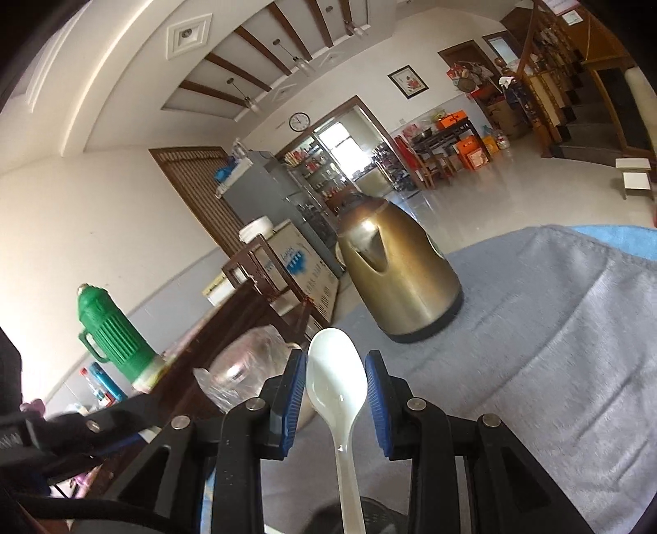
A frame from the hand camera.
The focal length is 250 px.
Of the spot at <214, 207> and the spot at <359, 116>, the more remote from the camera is the spot at <359, 116>.
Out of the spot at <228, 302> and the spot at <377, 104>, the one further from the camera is the spot at <377, 104>.
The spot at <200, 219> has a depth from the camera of 2.23 m.
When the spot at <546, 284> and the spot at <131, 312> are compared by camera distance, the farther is the spot at <131, 312>.
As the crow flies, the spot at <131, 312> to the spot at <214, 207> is 1.66 m.
